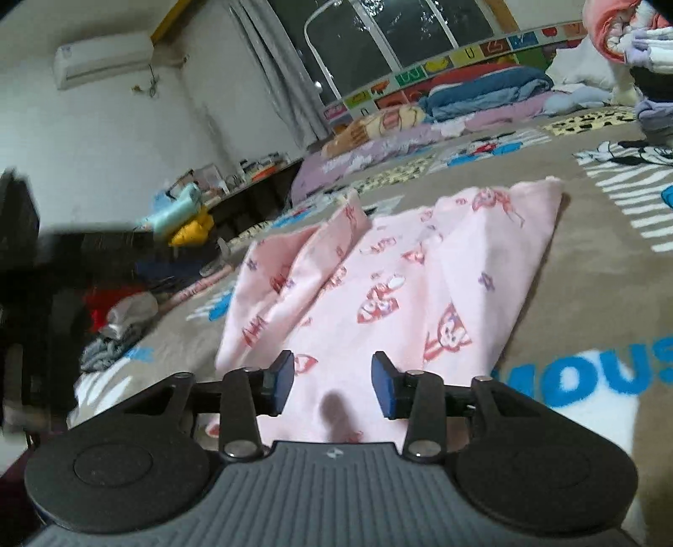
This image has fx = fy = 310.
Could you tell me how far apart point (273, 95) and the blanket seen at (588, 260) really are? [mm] It comes to 1948 mm.
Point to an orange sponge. I can't find the orange sponge in this picture.
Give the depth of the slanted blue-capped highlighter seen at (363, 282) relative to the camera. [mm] This photo doesn't show any slanted blue-capped highlighter.
